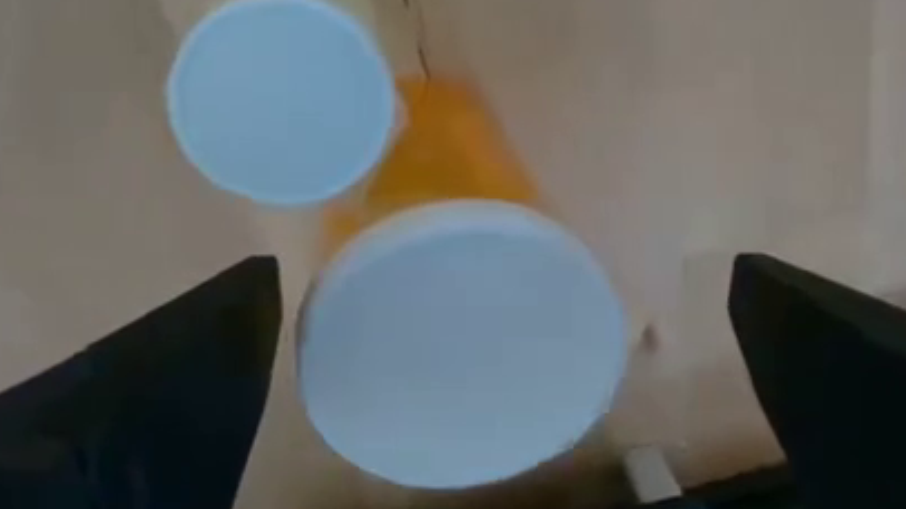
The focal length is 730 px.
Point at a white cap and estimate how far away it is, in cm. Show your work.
Pixel: (463, 342)
Edge pixels: (300, 344), (625, 344)
Size in pixels = 625 - 300 = 325 px
Actual size: about 4.2 cm
Depth = focal length * actual size / size in pixels = 730 * 4.2 / 325 = 9.4 cm
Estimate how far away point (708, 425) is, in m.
0.195
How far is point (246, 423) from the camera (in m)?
0.099
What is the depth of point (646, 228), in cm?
16.7
